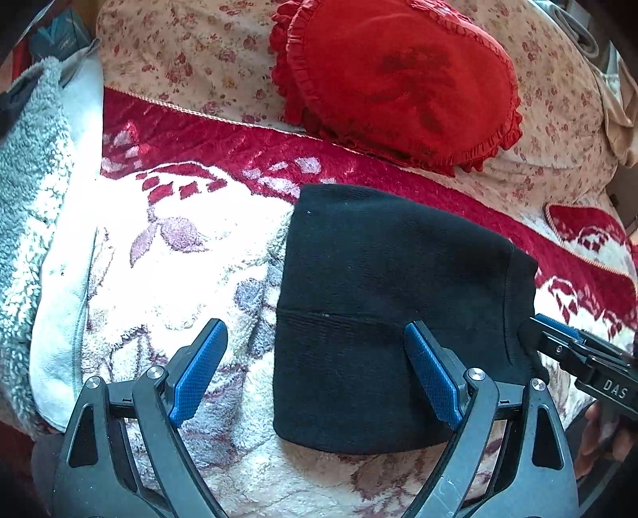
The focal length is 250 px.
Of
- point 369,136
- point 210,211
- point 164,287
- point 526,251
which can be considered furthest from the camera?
point 369,136

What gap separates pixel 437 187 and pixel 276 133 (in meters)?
0.213

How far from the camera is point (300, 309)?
0.419 ft

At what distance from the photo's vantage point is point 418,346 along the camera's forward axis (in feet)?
0.320

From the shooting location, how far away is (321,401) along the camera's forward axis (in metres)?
0.105

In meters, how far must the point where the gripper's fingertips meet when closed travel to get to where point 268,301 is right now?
0.046

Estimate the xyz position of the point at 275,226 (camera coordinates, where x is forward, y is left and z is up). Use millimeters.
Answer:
(188, 31, 27)

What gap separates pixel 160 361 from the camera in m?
0.129

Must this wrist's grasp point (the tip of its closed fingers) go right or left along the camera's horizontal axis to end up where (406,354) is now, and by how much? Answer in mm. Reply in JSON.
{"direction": "right", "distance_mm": 46}

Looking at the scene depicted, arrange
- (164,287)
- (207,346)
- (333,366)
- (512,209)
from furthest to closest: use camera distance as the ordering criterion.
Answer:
(512,209) → (164,287) → (333,366) → (207,346)

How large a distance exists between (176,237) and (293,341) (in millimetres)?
133

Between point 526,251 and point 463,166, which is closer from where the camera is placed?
point 526,251

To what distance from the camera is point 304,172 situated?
0.224m

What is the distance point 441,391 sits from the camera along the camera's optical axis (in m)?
0.071

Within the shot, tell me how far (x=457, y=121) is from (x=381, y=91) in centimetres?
12.4

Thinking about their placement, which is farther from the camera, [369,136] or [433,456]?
[369,136]

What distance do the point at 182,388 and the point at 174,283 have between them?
115mm

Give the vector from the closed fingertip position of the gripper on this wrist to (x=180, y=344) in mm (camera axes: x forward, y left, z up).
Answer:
(9, 89, -20)

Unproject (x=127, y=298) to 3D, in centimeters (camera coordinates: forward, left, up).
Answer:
(14.6, 14.4, -2.9)

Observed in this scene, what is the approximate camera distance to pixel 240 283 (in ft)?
0.530

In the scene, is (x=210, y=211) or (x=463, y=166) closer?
(x=210, y=211)

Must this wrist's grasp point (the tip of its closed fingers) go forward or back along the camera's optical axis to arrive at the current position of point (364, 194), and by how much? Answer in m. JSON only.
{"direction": "forward", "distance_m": 0.027}

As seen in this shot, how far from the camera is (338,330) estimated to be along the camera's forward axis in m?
0.121

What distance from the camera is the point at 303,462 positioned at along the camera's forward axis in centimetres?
11.9

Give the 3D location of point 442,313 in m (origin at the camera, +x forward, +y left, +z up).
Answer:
(0.129, -0.075, -0.031)

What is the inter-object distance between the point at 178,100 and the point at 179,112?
111 mm

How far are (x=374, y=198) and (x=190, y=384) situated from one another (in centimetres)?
14.6
